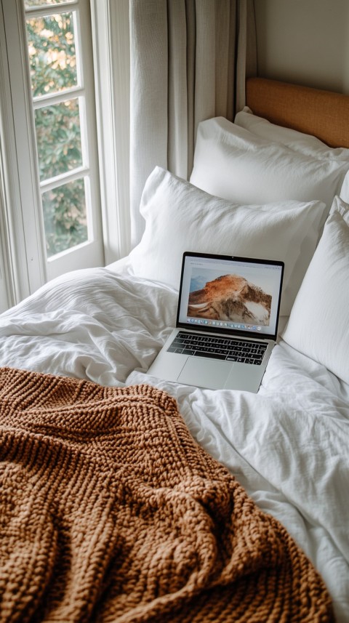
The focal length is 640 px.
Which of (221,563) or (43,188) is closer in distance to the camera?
(221,563)

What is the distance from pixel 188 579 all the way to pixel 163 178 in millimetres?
1409

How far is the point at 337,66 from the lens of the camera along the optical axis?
2230 mm

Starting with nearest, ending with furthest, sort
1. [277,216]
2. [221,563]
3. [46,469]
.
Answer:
[221,563] → [46,469] → [277,216]

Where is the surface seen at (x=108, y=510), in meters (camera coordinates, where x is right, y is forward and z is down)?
(-0.11, 1.10, 0.34)

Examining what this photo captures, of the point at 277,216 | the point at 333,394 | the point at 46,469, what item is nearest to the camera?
the point at 46,469

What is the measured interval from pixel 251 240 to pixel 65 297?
0.55m

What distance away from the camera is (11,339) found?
165 centimetres

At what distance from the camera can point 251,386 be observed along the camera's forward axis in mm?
1541

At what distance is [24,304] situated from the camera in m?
1.83

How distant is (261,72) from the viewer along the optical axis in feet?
8.14

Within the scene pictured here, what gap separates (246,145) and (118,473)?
1324 mm

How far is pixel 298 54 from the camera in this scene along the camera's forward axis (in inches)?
91.8

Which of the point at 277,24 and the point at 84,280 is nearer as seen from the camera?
the point at 84,280

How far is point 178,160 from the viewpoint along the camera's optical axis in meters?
2.41

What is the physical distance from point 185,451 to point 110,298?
2.27ft

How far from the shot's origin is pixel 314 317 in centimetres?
158

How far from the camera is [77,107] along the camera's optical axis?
244 cm

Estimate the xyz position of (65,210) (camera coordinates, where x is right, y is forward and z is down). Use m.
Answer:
(-0.43, 2.51, -0.39)

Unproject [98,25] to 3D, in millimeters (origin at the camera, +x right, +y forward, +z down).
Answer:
(-274, 2320, -1031)

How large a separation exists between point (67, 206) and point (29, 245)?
301 millimetres

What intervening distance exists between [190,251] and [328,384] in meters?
0.60

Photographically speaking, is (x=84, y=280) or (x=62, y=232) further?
(x=62, y=232)
